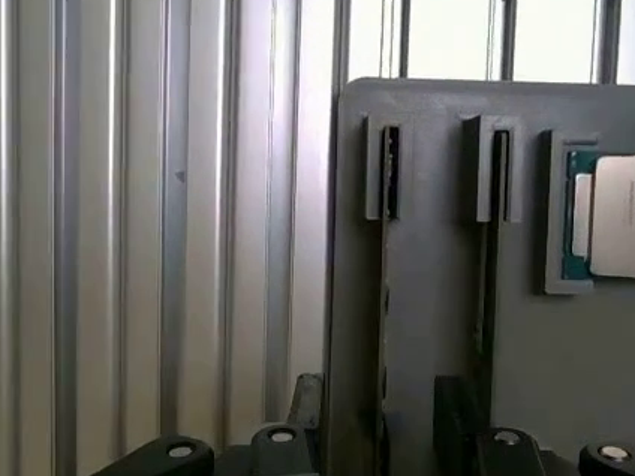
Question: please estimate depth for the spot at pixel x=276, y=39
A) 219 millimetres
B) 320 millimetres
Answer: A) 219 millimetres

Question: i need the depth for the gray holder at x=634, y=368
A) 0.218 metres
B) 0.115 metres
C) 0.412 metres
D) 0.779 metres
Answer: A) 0.218 metres

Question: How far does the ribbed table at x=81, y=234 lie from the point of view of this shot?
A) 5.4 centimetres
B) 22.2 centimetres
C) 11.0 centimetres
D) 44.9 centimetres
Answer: B) 22.2 centimetres

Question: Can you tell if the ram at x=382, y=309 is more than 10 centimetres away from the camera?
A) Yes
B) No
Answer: A) Yes

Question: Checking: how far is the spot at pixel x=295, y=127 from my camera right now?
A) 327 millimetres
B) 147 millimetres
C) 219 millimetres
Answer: C) 219 millimetres

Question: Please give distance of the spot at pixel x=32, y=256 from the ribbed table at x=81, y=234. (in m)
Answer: 0.021 metres

